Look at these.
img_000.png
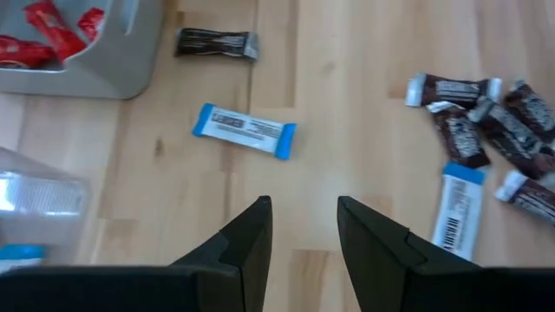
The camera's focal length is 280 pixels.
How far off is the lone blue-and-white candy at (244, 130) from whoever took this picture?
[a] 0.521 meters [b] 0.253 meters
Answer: [b]
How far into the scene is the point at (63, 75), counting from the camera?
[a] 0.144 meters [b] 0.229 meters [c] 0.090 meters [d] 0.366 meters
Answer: [b]
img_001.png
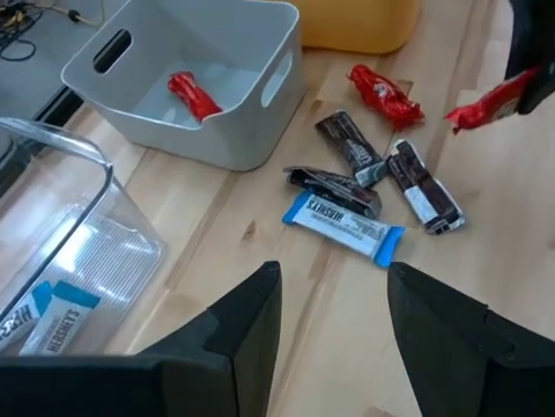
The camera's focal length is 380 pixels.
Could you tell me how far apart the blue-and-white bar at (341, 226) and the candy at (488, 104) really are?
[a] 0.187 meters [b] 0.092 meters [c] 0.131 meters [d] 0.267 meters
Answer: [c]
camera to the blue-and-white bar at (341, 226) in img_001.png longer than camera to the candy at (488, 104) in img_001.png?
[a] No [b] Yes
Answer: [b]
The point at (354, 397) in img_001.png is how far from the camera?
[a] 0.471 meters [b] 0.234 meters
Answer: [b]
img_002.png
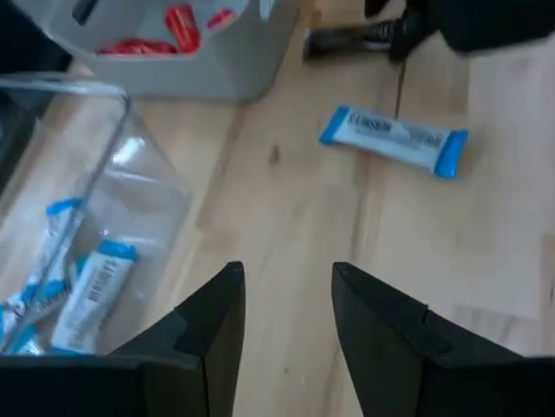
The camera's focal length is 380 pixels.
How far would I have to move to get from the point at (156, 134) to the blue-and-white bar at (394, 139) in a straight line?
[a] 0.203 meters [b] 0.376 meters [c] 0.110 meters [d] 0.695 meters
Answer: [a]
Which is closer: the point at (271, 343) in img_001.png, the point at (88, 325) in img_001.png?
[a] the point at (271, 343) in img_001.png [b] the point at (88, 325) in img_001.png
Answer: [a]
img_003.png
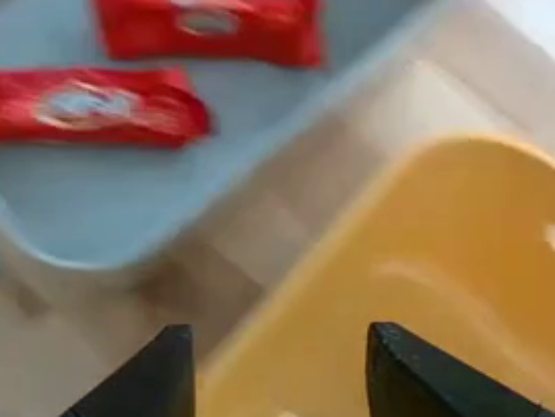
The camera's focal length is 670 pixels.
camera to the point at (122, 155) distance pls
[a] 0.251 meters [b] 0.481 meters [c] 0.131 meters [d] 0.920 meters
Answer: [a]
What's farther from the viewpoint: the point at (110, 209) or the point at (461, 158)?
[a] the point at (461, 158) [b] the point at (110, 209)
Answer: [b]
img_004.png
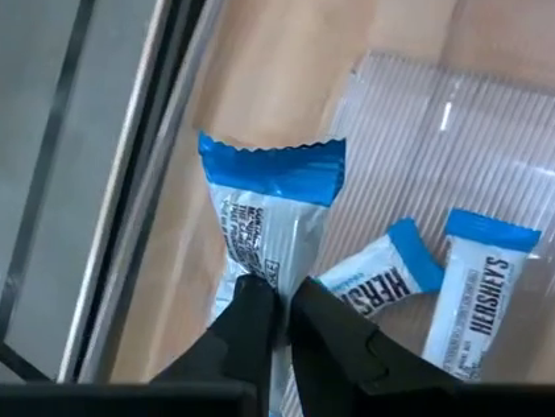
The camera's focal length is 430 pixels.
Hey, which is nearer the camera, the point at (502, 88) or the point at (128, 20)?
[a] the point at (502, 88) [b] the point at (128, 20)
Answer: [a]
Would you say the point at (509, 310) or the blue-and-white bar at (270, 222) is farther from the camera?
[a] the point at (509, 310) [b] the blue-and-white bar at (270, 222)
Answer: [a]
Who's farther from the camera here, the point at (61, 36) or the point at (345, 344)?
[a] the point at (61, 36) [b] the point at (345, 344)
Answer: [a]
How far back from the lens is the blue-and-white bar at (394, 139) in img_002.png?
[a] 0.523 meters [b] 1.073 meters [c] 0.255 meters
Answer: [c]
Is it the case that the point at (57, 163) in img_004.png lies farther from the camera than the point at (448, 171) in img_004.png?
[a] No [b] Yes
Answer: [b]
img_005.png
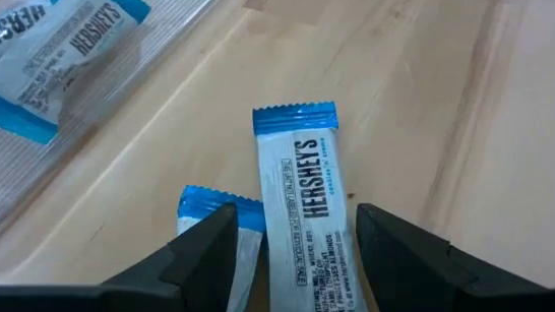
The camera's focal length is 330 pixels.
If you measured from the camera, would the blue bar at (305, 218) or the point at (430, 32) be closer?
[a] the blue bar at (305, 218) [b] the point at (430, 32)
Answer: [a]
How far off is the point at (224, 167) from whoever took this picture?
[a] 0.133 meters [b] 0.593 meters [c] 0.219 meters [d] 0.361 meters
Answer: [a]
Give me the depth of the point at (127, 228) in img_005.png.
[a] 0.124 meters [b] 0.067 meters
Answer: [a]
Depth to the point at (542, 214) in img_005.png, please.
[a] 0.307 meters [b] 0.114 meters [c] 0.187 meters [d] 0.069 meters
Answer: [b]
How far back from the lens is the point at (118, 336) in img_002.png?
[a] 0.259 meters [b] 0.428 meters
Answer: [a]
